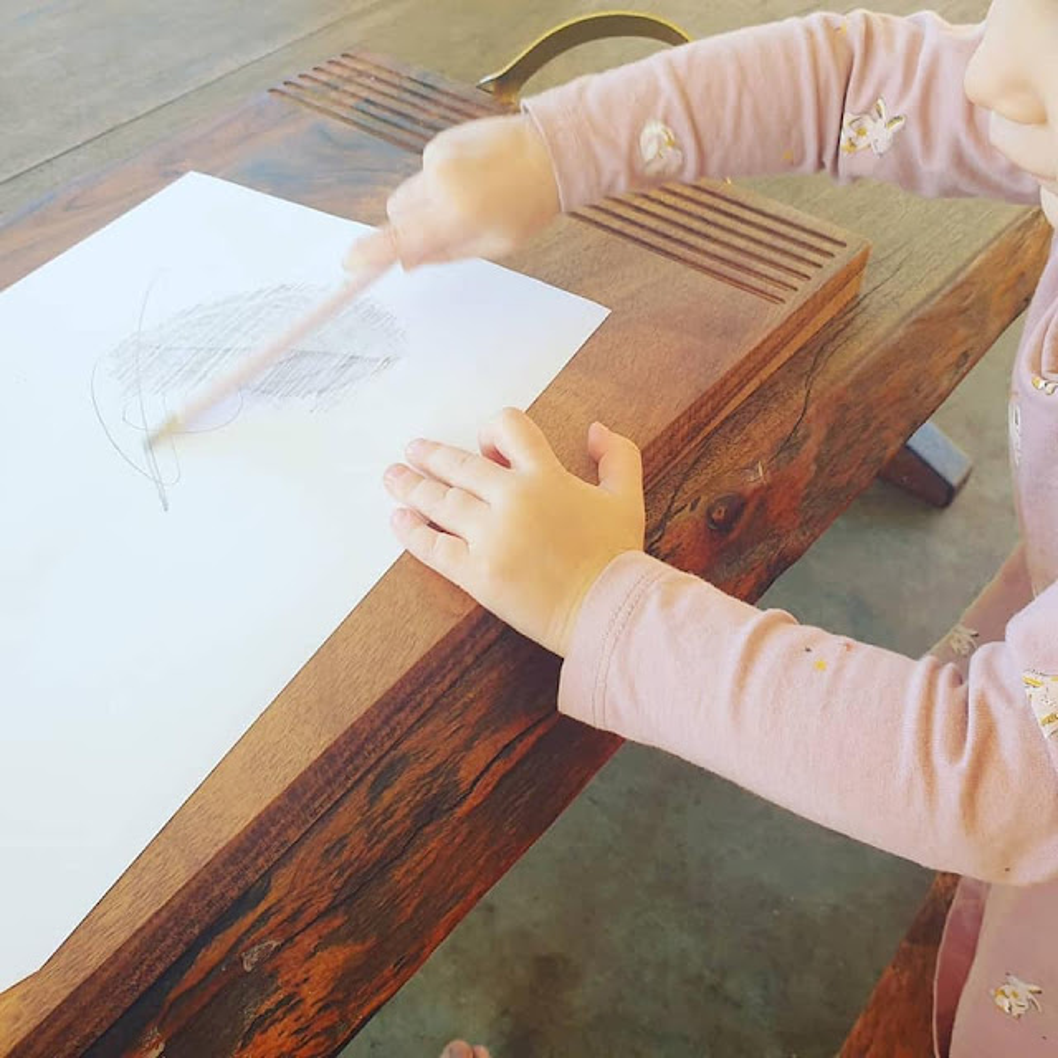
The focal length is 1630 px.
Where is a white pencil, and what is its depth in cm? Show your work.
Location: (266, 354)
Edges: (147, 445), (389, 262)
Span in pixels = sqrt((389 - 147)^2 + (445 - 262)^2) = 303 px
Actual span ≈ 12.0 cm
Depth = focal length * actual span / span in pixels = 1630 * 12.0 / 303 = 64.6 cm
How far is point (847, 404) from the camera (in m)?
0.69
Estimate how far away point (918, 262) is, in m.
0.74
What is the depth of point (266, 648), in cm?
55.8
